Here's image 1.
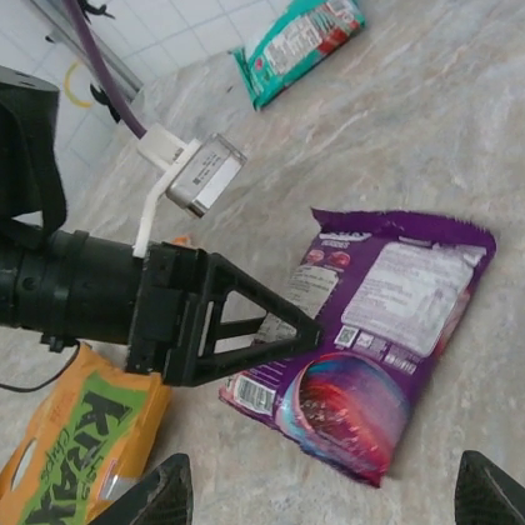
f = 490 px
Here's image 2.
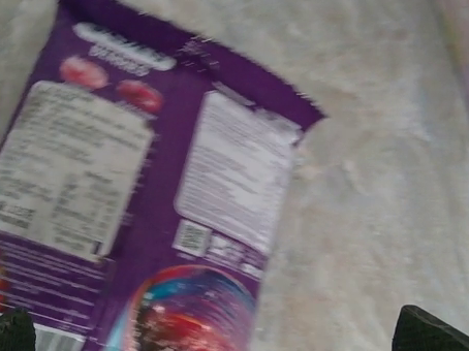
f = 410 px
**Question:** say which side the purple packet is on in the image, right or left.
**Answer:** Left.

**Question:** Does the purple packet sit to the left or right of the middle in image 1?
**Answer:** Right.

